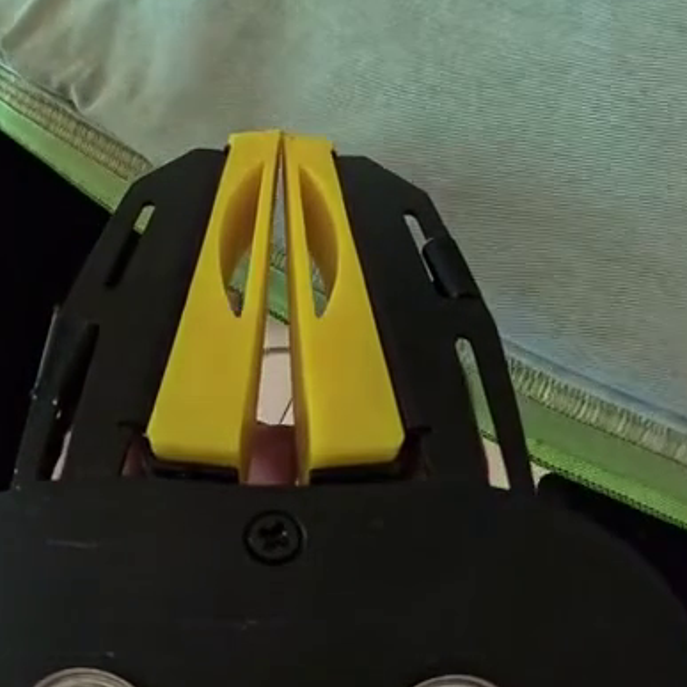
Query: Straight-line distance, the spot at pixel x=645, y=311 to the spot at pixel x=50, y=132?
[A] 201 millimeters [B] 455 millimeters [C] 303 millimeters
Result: [C]
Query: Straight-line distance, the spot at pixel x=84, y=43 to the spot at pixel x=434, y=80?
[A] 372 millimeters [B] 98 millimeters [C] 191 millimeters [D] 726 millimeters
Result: [C]
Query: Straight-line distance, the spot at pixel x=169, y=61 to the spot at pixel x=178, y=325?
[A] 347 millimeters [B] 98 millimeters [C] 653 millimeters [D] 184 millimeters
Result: [D]
